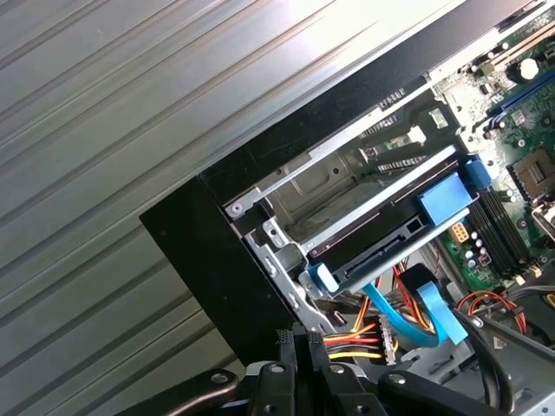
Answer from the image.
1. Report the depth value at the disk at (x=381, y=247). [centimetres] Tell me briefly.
The disk at (x=381, y=247) has a depth from the camera of 19.6 cm.
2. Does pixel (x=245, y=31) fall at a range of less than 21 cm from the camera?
No.
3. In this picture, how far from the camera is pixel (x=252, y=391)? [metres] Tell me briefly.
The estimated depth of pixel (x=252, y=391) from the camera is 0.101 m.
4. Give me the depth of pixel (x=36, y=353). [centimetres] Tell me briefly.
The camera is separated from pixel (x=36, y=353) by 33.2 cm.
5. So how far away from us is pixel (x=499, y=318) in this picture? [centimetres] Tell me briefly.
Pixel (x=499, y=318) is at a depth of 31.9 cm.
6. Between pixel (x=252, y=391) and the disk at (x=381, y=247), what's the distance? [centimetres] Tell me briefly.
The real-world distance between pixel (x=252, y=391) and the disk at (x=381, y=247) is approximately 12.0 cm.
